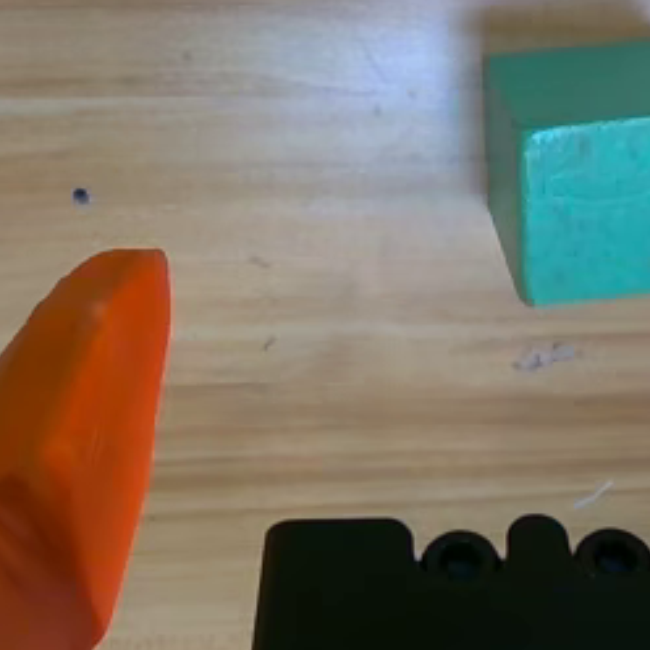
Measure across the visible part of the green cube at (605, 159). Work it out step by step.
Physical size ~ 5.6 cm
Edges: (594, 42), (620, 297)
Size in the image = sqrt((620 - 594)**2 + (297 - 42)**2) = 256 px
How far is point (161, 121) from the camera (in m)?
0.23
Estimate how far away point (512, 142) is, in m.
0.20
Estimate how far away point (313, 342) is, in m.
0.26
